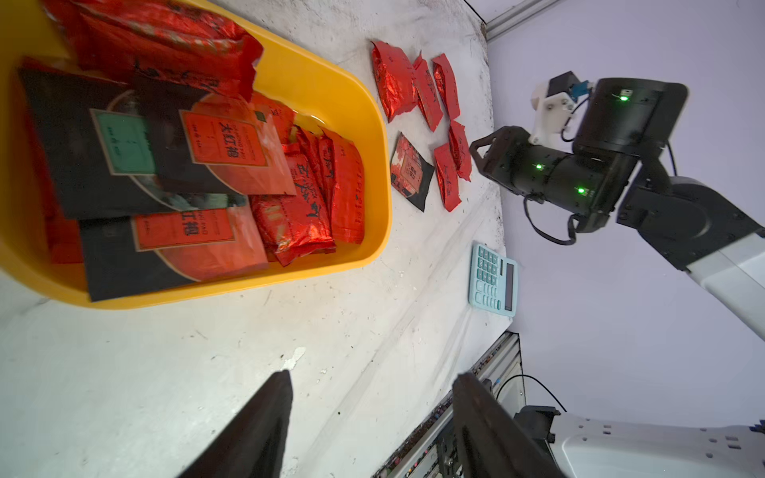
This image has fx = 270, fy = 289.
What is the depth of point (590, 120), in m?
0.272
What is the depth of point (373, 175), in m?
0.280
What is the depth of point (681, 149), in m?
0.474
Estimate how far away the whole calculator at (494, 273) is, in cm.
54.0
